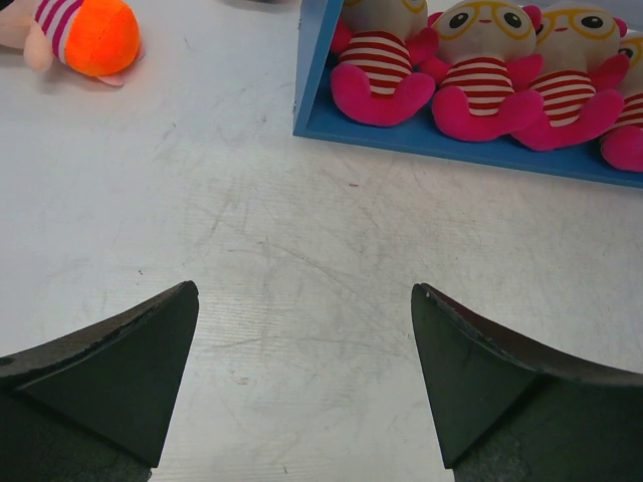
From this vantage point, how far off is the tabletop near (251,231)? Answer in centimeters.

The distance from the camera to the tabletop near (251,231) is 39.4 centimeters.

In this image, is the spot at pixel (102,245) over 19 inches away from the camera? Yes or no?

No.

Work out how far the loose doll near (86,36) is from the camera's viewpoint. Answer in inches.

Measured from the camera, the loose doll near (86,36) is 14.4 inches away.

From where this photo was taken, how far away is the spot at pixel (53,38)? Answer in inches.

The spot at pixel (53,38) lies at roughly 14.3 inches from the camera.

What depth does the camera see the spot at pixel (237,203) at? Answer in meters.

Seen from the camera, the spot at pixel (237,203) lies at a depth of 0.401 meters.

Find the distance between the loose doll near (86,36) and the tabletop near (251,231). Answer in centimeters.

The vector from the loose doll near (86,36) to the tabletop near (251,231) has a length of 23.7 centimeters.

